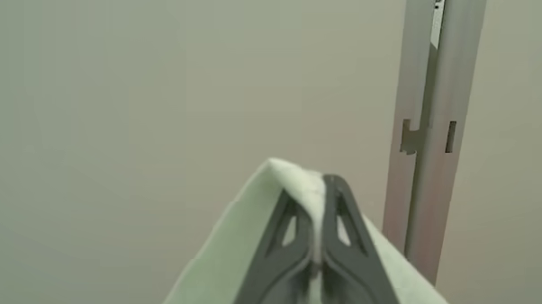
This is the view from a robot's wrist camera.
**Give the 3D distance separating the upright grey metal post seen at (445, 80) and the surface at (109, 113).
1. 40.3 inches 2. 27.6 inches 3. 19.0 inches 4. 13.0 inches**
4

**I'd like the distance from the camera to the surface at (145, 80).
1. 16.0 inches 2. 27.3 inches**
1

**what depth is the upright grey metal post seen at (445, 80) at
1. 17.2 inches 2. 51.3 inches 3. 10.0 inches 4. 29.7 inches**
1

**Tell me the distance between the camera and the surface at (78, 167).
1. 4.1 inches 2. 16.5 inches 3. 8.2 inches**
2

